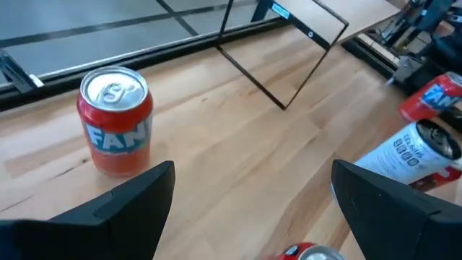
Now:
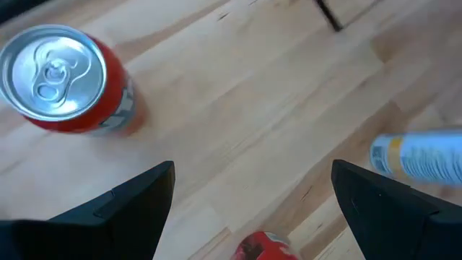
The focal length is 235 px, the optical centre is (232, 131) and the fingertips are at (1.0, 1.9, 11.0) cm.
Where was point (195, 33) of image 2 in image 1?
[185, 108]
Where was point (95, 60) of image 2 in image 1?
[141, 86]
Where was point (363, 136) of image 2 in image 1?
[321, 180]
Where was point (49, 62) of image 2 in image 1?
[114, 83]
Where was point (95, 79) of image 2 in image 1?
[139, 94]
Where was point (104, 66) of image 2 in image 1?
[146, 89]
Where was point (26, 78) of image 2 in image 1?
[97, 88]
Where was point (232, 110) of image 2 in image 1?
[217, 159]
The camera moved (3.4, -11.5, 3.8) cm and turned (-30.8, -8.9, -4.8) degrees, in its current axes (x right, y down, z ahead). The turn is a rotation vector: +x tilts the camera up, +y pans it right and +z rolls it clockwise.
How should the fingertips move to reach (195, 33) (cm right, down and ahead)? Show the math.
Same point in image 1: (185, 108)
Lens distortion: small
Without the rotation = (185, 108) rotated by (30.8, 8.9, 4.8) degrees = (225, -44)
Shift in y = -44 - 33 = -77 px
Pixels from centre = -44 - 131 = -175 px
Depth = (focal length * move down - pixels from centre * move ahead) / shift = (235 * (-11.5) - (-175) * 3.8) / (-77) = (-2702.5 - (-665)) / (-77) = -2037.5 / (-77) = 26.5 cm
Right of the camera ~ -4.3 cm
Down from the camera ~ -11.2 cm
Offset = (right, down, depth) - fingertips = (-4.3, -11.2, 26.5) - (1.0, 1.9, 11.0) = (-5.3, -13.1, 15.5) cm
Would closing now pinch that exact spot? no
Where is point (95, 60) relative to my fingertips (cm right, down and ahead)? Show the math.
Same point in image 1: (141, 86)
Lens distortion: small
Without the rotation = (141, 86) rotated by (30.8, 8.9, 4.8) degrees = (172, -79)
Shift in y = -79 - 60 = -139 px
Pixels from centre = -79 - 131 = -210 px
Depth = (focal length * move down - pixels from centre * move ahead) / shift = (235 * (-11.5) - (-210) * 3.8) / (-139) = (-2702.5 - (-798)) / (-139) = -1904.5 / (-139) = 13.7 cm
Right of the camera = (x - centre x) * depth / focal length = (95 - 232) * 13.7 / 235 = -8.0 cm
Down from the camera = (y - centre y) * depth / focal length = (60 - 131) * 13.7 / 235 = -4.1 cm
Offset = (right, down, depth) - fingertips = (-8.0, -4.1, 13.7) - (1.0, 1.9, 11.0) = (-9.0, -6.0, 2.7) cm
Would closing now pinch that exact spot? no
